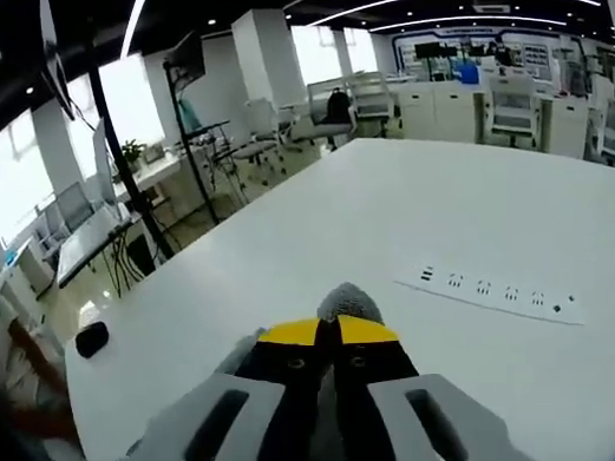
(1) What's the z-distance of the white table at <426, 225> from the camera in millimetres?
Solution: About 404 mm from the camera.
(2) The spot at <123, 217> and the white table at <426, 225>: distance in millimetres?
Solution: I get 660 mm.
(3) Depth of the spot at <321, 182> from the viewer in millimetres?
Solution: Roughly 664 mm from the viewpoint.
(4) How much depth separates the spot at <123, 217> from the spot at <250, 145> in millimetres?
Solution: The spot at <250, 145> is farther by 2469 mm.
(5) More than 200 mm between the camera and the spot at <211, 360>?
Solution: Yes.
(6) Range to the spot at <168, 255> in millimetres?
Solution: I'd say 733 mm.
